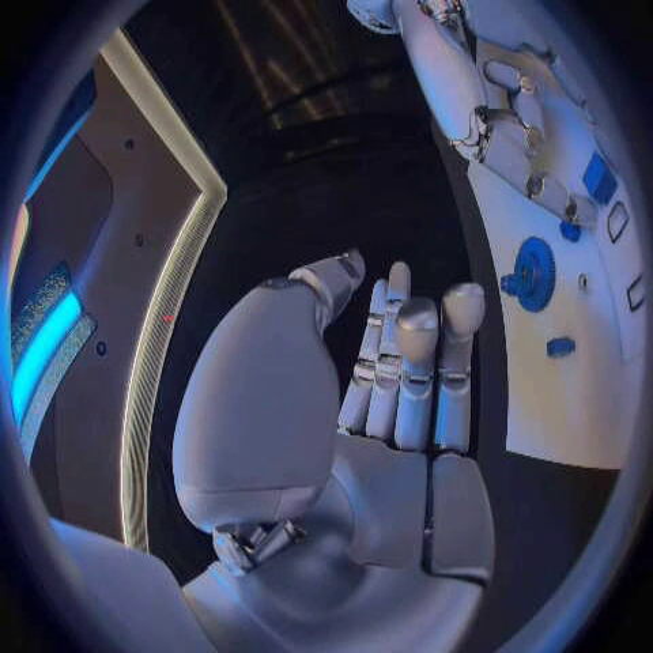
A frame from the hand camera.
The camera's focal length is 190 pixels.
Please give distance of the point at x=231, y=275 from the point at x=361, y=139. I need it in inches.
Estimated: 44.5 in.
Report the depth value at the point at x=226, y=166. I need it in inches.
Close to 50.1 in.
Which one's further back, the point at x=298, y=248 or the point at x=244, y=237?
Farther: the point at x=244, y=237
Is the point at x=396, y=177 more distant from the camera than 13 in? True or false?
True
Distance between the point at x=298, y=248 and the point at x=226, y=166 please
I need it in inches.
About 48.9 in apart.
